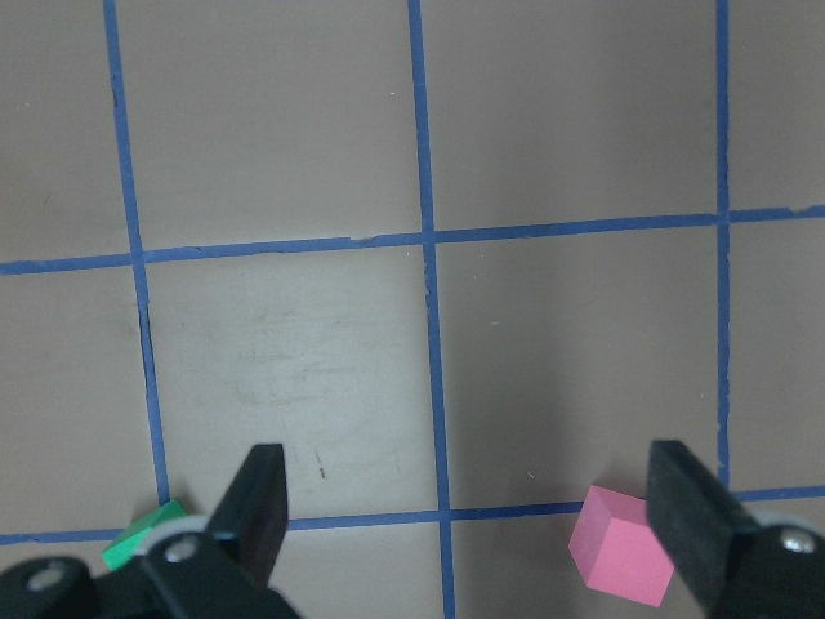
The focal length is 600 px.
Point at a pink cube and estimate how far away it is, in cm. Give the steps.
Pixel: (623, 561)
Endpoints: (611, 593), (638, 499)
Apparent span = √((638 - 611)² + (593 - 499)²) = 98 px
Real span ≈ 7.6 cm
Depth = focal length × real span / apparent span = 600 × 7.6 / 98 = 46.5 cm
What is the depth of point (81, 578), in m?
0.094
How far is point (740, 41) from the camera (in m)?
0.473
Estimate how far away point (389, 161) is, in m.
0.483
